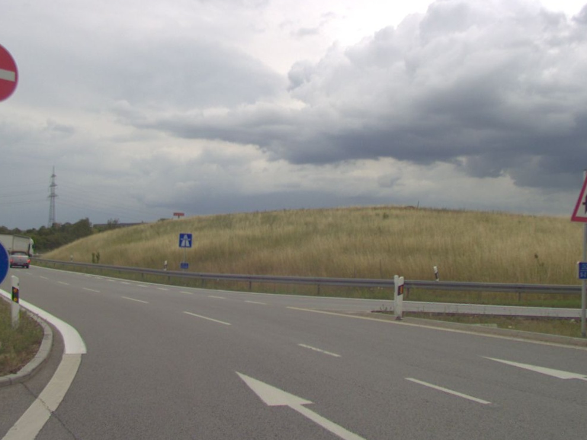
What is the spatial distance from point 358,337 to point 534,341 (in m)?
3.12

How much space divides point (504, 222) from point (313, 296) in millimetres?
25148

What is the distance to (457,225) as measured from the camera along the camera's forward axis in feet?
154

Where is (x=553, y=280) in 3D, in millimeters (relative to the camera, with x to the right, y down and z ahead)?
(10922, 2506, 26134)

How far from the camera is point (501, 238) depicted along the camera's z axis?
38399mm

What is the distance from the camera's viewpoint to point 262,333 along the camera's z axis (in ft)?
38.2

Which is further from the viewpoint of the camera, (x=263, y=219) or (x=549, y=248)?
(x=263, y=219)

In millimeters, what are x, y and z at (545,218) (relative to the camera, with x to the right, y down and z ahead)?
(19627, -59, 48387)

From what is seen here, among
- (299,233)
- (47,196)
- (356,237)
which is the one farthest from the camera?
(299,233)

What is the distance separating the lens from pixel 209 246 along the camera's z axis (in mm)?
50924

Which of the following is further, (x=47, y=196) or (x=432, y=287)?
(x=432, y=287)

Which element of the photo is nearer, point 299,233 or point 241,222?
point 299,233

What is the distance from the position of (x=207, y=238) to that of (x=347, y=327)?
135ft

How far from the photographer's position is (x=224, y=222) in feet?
223

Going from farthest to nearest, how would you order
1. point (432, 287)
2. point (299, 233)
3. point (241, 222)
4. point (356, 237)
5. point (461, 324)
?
1. point (241, 222)
2. point (299, 233)
3. point (356, 237)
4. point (432, 287)
5. point (461, 324)

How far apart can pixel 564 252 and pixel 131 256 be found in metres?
34.8

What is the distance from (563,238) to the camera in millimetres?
36237

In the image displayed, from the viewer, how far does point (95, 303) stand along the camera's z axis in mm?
17609

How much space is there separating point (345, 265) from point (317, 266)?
2539mm

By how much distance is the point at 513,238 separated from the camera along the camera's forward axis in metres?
37.3

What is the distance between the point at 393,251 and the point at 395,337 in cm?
2527

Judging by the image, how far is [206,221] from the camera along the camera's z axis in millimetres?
74158

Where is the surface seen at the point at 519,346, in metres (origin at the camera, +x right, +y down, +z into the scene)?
(3.85, 2.11, 10.49)
